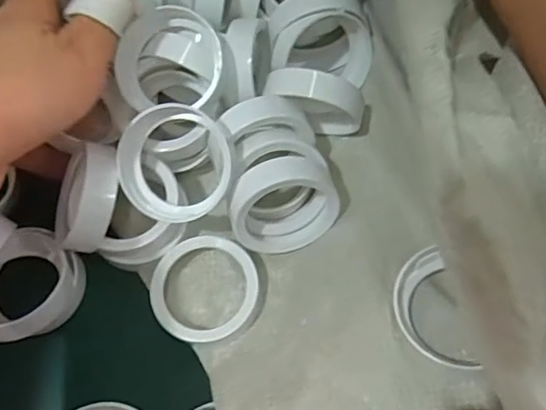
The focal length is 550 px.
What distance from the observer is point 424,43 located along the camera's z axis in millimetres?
210

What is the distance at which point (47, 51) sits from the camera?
0.21 metres

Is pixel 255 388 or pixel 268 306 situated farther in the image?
pixel 268 306

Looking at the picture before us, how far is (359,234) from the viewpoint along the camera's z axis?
266 millimetres

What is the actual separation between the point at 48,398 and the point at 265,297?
118 mm

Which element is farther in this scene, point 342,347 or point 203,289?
point 203,289

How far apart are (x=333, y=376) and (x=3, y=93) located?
164 mm

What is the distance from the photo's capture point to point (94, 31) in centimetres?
23.3

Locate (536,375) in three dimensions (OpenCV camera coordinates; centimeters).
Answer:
(7.1, 4.6, 14.7)

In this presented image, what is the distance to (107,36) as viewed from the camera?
0.24m

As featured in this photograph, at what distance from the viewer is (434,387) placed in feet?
0.69

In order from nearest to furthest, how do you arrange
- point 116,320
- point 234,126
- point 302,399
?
point 302,399, point 234,126, point 116,320

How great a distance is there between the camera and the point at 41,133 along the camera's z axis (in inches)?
8.51

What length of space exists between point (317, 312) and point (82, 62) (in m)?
0.15

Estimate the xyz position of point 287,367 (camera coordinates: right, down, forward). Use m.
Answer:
(0.006, 0.070, 0.236)

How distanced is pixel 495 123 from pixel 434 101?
0.03 m

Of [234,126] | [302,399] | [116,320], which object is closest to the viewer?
[302,399]

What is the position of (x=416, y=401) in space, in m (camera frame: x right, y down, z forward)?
(0.055, 0.076, 0.210)

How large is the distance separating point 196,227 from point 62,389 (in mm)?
104

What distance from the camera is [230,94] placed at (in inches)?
10.99

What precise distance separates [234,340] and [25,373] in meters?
0.11

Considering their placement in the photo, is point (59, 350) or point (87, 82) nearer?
point (87, 82)

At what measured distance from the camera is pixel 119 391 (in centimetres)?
27.5
